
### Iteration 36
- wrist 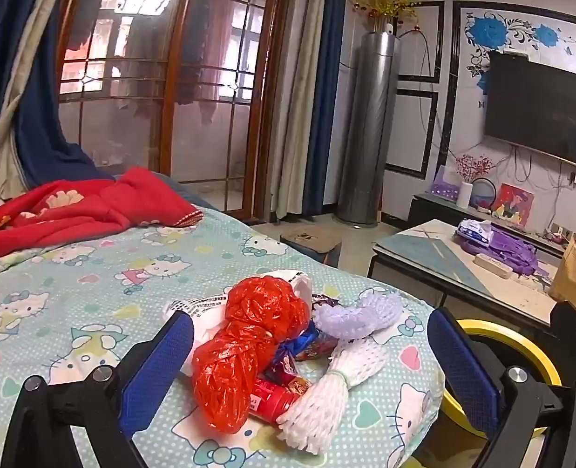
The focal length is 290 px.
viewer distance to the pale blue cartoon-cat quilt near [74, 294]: 32 cm
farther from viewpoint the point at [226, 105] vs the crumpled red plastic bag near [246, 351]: the point at [226, 105]
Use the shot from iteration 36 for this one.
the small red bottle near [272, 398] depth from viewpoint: 20 cm

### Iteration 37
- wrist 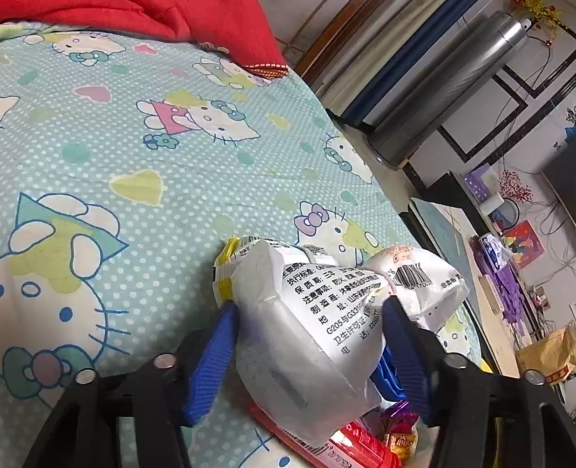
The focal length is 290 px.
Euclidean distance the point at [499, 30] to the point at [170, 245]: 260 cm
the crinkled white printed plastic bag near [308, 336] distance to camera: 9 cm
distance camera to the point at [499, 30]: 133 cm
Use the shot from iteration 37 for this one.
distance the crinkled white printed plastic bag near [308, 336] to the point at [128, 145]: 18 cm
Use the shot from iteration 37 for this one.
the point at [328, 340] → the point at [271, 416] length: 4 cm
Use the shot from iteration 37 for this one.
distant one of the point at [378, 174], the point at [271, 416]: the point at [378, 174]
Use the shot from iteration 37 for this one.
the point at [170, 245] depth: 16 cm
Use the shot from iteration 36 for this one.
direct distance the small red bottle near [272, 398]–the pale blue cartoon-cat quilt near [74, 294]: 32 cm
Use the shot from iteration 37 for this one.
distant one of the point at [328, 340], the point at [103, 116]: the point at [103, 116]
